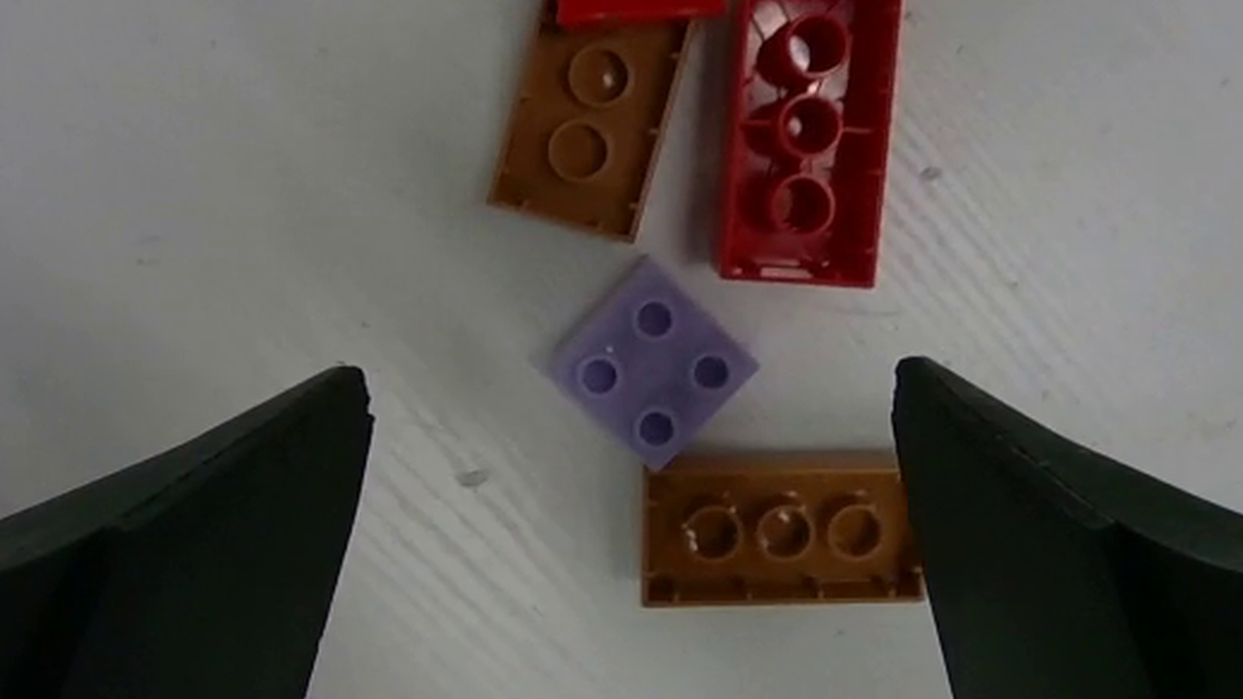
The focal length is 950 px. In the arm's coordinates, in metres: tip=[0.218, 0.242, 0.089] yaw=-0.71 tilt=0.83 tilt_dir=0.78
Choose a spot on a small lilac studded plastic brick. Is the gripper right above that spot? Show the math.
Small lilac studded plastic brick: at (650, 362)
Spot straight below the gripper: (618, 344)
Offset right in the image ≈ 0.006 m
Offset up in the image ≈ -0.004 m
Image right, in the arm's axes = (cos(yaw), sin(yaw)) = (cos(-0.71), sin(-0.71)) = (0.758, -0.652)
Image up, in the arm's axes = (-sin(yaw), cos(yaw)) = (0.652, 0.758)
Move = offset right × image right + offset up × image up = 0.006 × (0.758, -0.652) + (-0.004) × (0.652, 0.758) = (0.002, -0.007) m
Goal = tip + move = (0.218, 0.242) + (0.002, -0.007) = (0.220, 0.235) m
Distance to move = √(0.002² + (-0.007)²) = 0.007 m
Lined up (within 0.02 m)? 0.007 < 0.02, so yes
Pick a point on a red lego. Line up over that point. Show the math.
Red lego: at (815, 49)
Spot straight below the gripper: (618, 344)
Offset right in the image ≈ 0.041 m
Offset up in the image ≈ 0.060 m
Image right, in the arm's axes = (cos(yaw), sin(yaw)) = (cos(-0.71), sin(-0.71)) = (0.758, -0.652)
Image up, in the arm's axes = (-sin(yaw), cos(yaw)) = (0.652, 0.758)
Move = offset right × image right + offset up × image up = 0.041 × (0.758, -0.652) + 0.060 × (0.652, 0.758) = (0.070, 0.019) m
Goal = tip + move = (0.218, 0.242) + (0.070, 0.019) = (0.288, 0.261) m
Distance to move = √(0.070² + 0.019²) = 0.073 m
Lined up already (within 0.02 m)? 0.073 ≥ 0.02, so no
